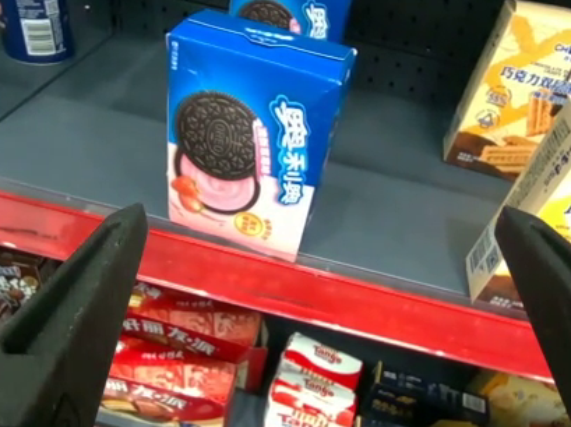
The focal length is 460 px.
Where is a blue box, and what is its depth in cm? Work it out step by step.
Pixel: (299, 6)
Opposite edges: (229, 11), (348, 11)
Size in the image = 348 − 229 = 119 px
True size ≈ 10.2 cm
Distance from the camera = focal length × true size / size in the image = 460 × 10.2 / 119 = 39.4 cm
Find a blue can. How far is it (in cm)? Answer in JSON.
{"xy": [30, 0], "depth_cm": 42.7}
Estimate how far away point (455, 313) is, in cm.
33.1
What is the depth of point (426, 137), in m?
0.489
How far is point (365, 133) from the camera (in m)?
0.477
